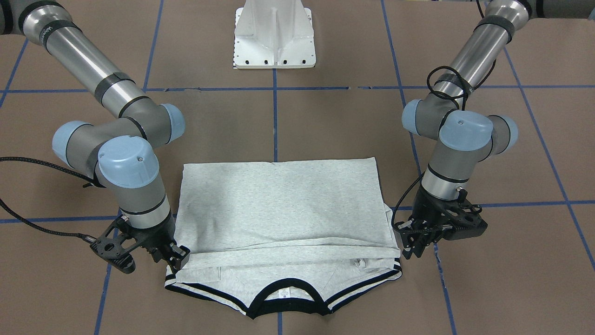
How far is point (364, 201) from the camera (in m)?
0.84
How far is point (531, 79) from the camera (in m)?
1.06
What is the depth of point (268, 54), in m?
1.03
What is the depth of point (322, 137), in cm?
93.5
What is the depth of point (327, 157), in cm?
91.1
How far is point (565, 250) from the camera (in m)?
0.82
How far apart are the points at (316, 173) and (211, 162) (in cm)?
29.1
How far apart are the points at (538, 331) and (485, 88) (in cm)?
70.4
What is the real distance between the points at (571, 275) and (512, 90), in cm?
57.7
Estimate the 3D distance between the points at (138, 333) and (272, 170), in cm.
48.3
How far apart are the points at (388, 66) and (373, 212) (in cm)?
52.3
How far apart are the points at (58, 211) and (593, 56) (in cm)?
174.8
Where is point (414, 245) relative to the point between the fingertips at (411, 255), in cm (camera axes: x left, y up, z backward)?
0.5, 2.9, 3.5
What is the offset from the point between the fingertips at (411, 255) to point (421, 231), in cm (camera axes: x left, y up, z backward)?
0.3, 6.5, 6.9
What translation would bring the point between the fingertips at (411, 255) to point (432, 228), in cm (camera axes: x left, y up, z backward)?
-2.2, 7.1, 6.1
